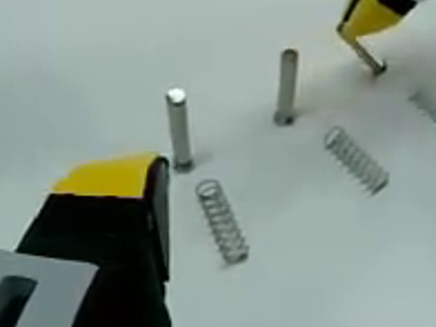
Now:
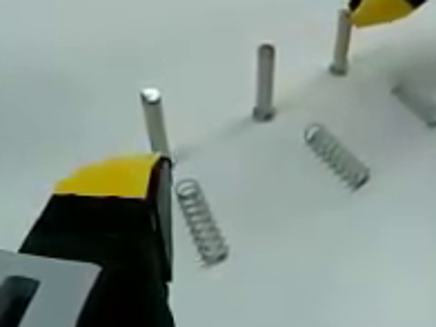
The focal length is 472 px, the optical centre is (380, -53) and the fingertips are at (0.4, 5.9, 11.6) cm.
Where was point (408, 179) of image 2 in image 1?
[424, 183]
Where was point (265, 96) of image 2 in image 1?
[287, 100]
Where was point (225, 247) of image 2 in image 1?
[245, 247]
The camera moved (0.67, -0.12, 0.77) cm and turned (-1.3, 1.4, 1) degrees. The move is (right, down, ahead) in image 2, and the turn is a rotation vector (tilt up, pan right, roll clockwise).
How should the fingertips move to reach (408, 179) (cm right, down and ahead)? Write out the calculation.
Match in image 1: (424, 183)
Lens distortion: too large to triangulate
Depth by eye ≈ 28.0 cm
Right of the camera ≈ 1.8 cm
Down from the camera ≈ 15.0 cm
From the fingertips = (right, down, depth) - fingertips = (1.8, 15.0, 28.0) - (0.4, 5.9, 11.6) = (1.4, 9.1, 16.4) cm
Would closing now pinch that exact spot? no
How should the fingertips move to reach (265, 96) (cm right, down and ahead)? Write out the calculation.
Match in image 1: (287, 100)
Lens distortion: too large to triangulate
Depth by eye ≈ 30.3 cm
Right of the camera ≈ -7.8 cm
Down from the camera ≈ 10.1 cm
From the fingertips = (right, down, depth) - fingertips = (-7.8, 10.1, 30.3) - (0.4, 5.9, 11.6) = (-8.2, 4.2, 18.7) cm
Would closing now pinch that exact spot? no
